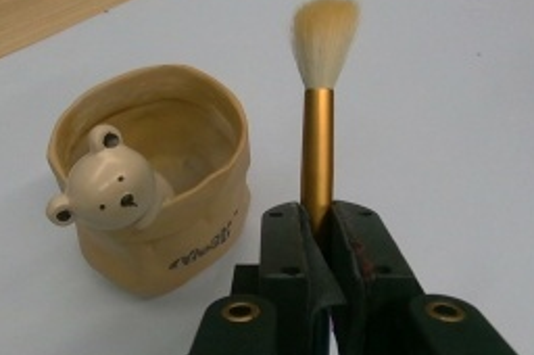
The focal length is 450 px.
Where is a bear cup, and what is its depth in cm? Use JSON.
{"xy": [153, 193], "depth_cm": 15.2}
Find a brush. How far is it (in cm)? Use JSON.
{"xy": [318, 166], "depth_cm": 11.3}
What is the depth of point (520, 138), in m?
0.29
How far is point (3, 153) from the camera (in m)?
0.26
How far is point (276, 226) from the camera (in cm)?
9.7
